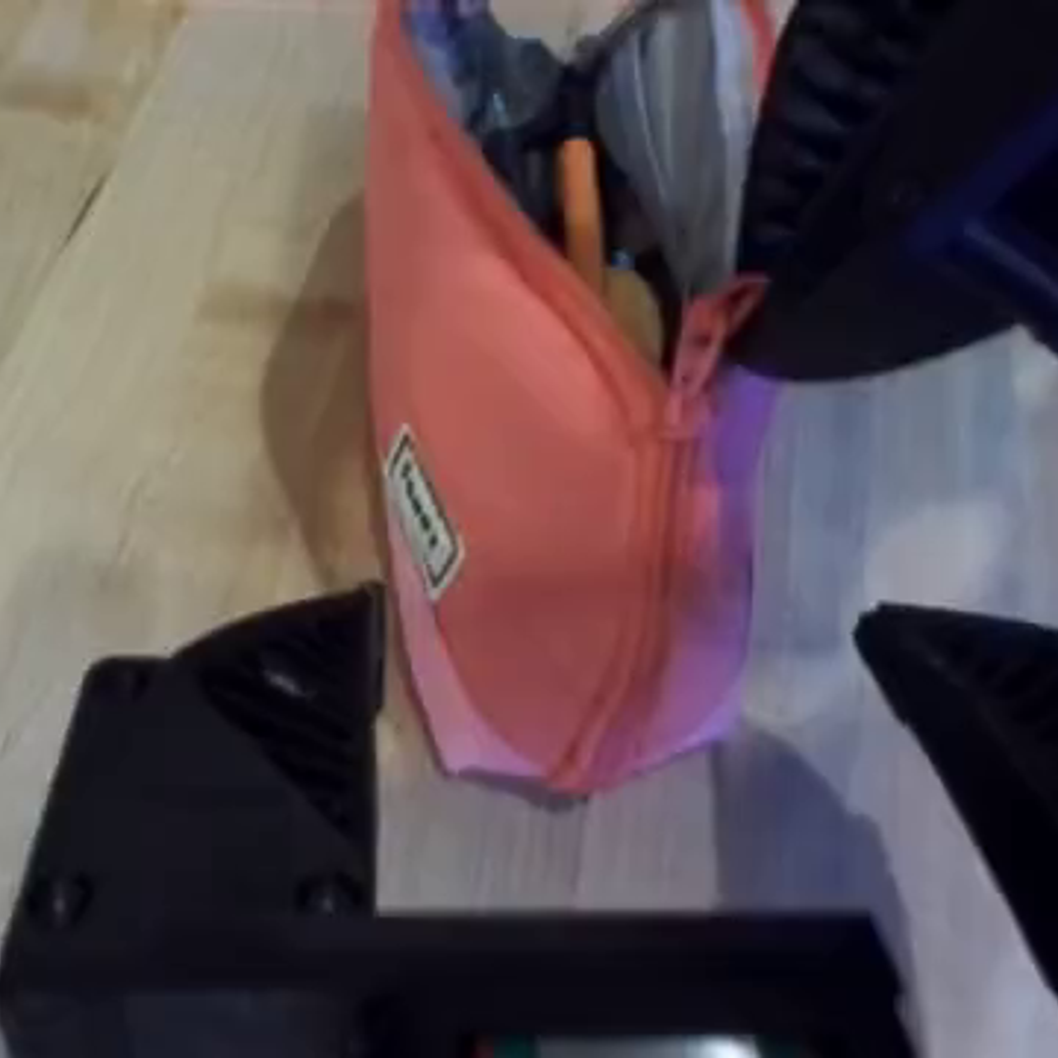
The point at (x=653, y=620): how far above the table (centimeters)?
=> Its height is 7.6 cm.
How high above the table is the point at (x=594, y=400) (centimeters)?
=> It's 9.8 cm up.
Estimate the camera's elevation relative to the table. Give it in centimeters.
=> It's 25.5 cm up.
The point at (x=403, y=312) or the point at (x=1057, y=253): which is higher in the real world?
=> The point at (x=1057, y=253) is higher.
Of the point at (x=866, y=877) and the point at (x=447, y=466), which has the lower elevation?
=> It's the point at (x=866, y=877).
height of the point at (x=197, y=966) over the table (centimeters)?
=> Its height is 16.0 cm.
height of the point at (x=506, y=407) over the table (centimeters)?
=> Its height is 8.5 cm.
